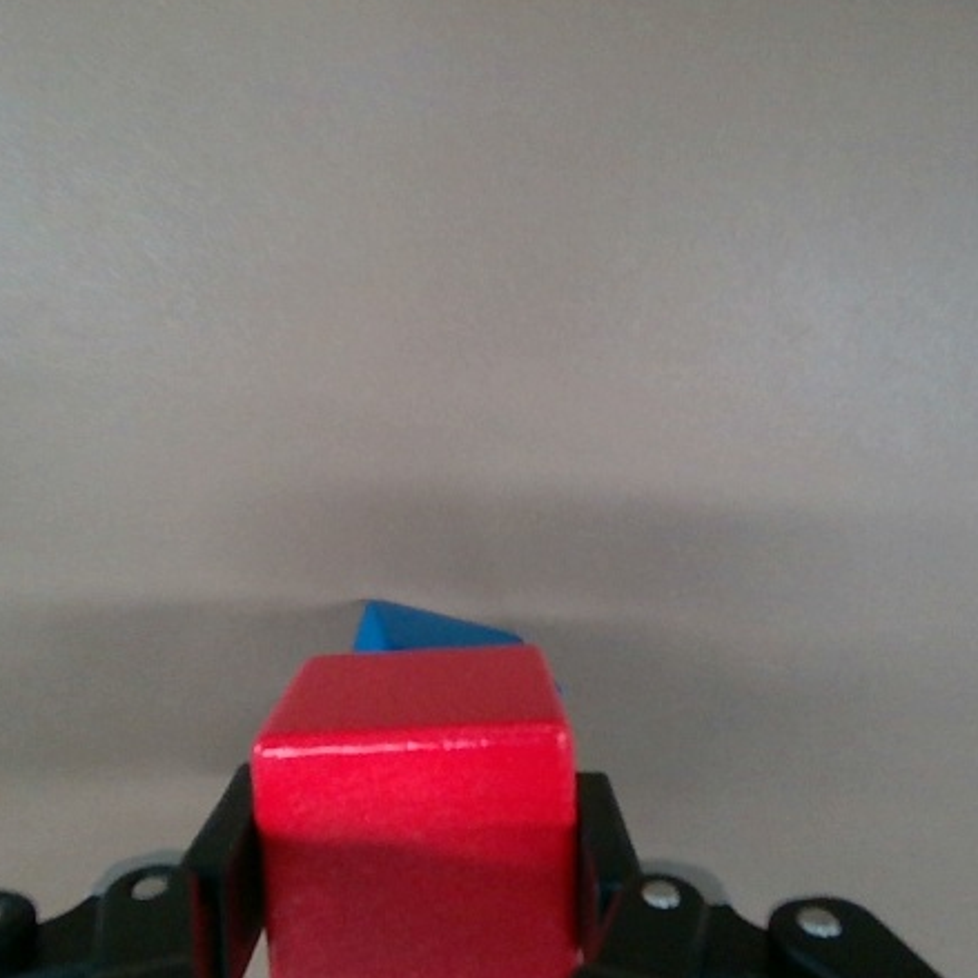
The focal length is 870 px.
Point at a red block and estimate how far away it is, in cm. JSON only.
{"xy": [411, 771], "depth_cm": 13.6}
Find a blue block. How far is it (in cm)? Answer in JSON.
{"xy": [390, 627], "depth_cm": 24.0}
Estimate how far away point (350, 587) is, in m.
0.259
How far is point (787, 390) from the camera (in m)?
0.277
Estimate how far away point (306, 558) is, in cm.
25.5
